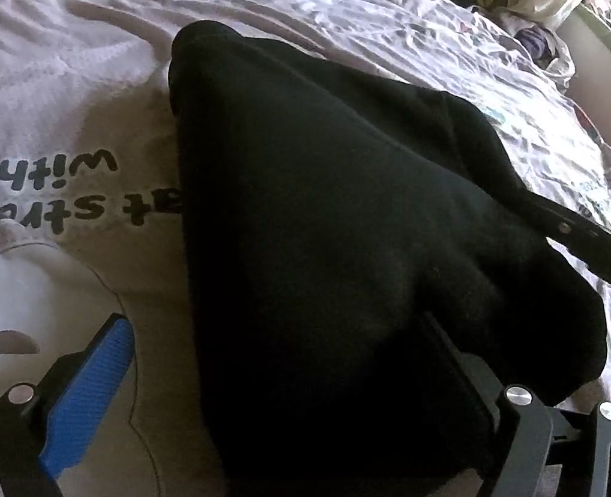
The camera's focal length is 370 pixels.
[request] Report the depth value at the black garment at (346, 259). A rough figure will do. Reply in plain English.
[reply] 12 cm, roughly.
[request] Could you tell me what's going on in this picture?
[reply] A dark piece of fabric, apparently a garment, lies on pale printed cloth, with parts of black grippers, one with a blue pad, reaching in from the edges.
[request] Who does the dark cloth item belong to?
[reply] The photo can't tell me who owns it.
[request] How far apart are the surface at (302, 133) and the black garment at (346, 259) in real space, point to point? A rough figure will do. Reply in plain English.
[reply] Straight line: 6 cm.
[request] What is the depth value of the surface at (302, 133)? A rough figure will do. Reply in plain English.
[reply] It's 14 cm away.
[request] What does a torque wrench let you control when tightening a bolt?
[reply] How much torque is applied
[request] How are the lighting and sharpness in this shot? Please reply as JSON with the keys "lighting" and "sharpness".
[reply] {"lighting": "dim in the foreground, brighter toward the top right", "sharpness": "somewhat soft"}
